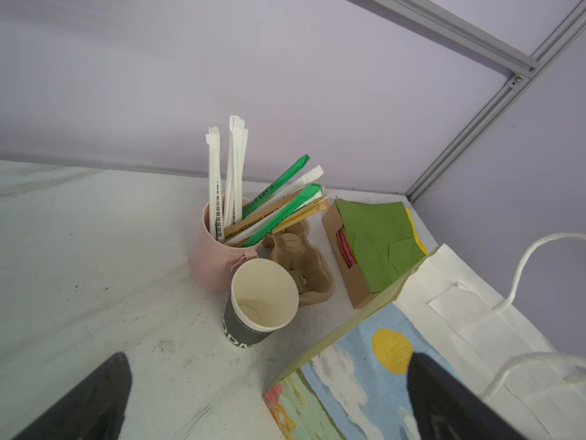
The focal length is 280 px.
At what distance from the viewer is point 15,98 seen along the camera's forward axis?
1.262 feet

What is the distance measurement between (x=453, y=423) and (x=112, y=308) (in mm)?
404

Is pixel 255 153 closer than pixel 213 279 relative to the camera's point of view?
No

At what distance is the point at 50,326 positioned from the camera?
318 mm

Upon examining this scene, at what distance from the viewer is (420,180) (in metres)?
0.89

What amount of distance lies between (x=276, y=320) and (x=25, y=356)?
288mm

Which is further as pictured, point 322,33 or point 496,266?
point 496,266

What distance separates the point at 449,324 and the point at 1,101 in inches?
25.86

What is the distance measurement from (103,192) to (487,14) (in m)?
0.76

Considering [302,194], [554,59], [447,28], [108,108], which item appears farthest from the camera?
[554,59]

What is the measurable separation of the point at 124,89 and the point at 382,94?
49.6cm

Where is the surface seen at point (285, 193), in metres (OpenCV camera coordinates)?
(-0.013, -0.035, 0.381)

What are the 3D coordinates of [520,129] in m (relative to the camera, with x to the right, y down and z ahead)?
(0.529, -0.199, 0.687)

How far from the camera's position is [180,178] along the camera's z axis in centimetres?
54.4

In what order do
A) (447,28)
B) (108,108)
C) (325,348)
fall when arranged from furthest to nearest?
(447,28), (108,108), (325,348)

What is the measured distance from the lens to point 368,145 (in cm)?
70.8

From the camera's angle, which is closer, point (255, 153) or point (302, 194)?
point (302, 194)

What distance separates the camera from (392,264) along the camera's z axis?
581 millimetres

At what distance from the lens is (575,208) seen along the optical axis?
2.008 feet

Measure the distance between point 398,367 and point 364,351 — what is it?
2.5cm

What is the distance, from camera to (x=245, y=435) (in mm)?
343

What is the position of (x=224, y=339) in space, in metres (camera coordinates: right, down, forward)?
(-0.100, 0.160, 0.397)

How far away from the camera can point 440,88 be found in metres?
0.64
